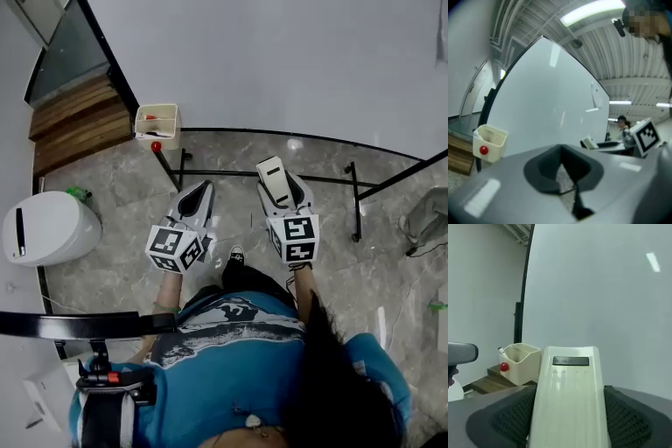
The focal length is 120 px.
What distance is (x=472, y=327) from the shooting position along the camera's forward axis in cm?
157.6

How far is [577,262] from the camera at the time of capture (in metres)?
0.336

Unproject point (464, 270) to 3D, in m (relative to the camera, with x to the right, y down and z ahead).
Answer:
(-1.259, -0.820, 1.288)

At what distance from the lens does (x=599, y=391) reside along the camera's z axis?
87 mm

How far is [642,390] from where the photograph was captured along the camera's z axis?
0.265 meters

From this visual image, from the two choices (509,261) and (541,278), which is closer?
(541,278)

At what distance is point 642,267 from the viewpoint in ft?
0.778

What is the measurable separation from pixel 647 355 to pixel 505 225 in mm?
2437

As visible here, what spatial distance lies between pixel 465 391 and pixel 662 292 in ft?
7.029

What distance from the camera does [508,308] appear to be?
7.104ft

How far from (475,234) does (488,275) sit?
63.4 centimetres

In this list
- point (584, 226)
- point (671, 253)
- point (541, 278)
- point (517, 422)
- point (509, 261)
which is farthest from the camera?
point (509, 261)

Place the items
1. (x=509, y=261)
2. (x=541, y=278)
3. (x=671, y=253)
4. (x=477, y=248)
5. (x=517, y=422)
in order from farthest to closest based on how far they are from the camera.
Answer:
(x=509, y=261) > (x=477, y=248) > (x=541, y=278) > (x=671, y=253) > (x=517, y=422)

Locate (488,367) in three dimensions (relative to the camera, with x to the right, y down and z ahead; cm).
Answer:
(-118.5, 52.9, 192.8)

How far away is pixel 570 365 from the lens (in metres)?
0.099

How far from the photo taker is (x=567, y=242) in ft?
1.145

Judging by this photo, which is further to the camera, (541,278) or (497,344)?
(497,344)

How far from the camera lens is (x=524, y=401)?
81mm

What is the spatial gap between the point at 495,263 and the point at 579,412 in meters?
2.266

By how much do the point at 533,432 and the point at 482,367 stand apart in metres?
2.166

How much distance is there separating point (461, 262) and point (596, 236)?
177.2cm

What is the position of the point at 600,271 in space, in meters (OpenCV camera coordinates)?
(0.110, -0.173, 0.299)

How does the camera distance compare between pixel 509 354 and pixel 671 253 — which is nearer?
pixel 671 253
